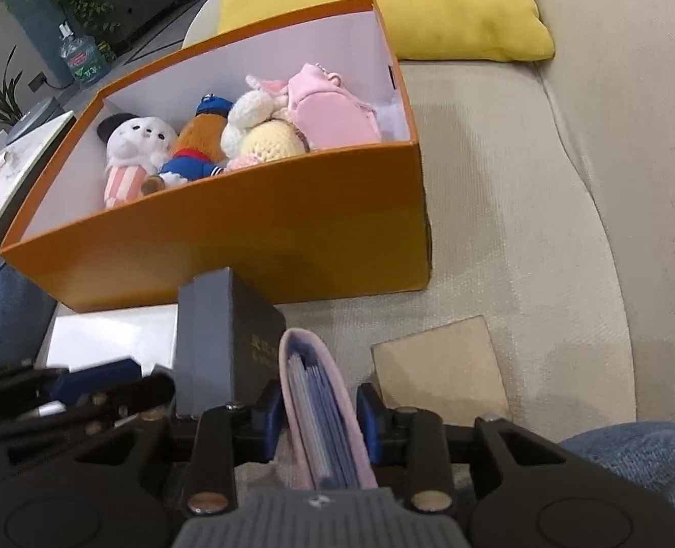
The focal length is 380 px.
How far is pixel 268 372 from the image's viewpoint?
19.4 cm

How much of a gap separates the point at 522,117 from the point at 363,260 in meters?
0.263

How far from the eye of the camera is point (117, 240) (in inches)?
7.50

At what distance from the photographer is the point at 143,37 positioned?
7.943ft

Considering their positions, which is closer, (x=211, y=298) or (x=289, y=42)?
(x=211, y=298)

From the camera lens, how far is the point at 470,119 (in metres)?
0.336

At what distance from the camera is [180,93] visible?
12.87 inches

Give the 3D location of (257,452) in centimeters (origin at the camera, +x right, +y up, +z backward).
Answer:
(-2.0, -4.4, -8.6)

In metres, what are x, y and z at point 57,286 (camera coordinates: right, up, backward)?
(-0.216, -0.005, -0.239)

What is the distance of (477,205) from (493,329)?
0.341 feet

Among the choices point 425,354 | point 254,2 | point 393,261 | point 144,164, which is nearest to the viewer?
point 425,354

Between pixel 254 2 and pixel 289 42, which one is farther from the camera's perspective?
pixel 254 2

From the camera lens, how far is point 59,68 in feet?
6.375

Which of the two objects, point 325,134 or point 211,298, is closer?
point 211,298

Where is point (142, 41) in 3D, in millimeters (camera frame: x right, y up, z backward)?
(-1525, 1896, -2347)

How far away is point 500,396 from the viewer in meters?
0.157

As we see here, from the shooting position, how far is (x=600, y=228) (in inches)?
10.02

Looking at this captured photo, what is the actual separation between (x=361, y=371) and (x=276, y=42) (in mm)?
279

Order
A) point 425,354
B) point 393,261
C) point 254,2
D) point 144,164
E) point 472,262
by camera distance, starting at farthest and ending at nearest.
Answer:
1. point 254,2
2. point 144,164
3. point 472,262
4. point 393,261
5. point 425,354

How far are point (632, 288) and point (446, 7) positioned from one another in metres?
0.346

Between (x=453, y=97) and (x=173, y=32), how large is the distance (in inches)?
110.45

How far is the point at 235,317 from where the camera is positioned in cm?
17.9

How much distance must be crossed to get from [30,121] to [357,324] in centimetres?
137.1
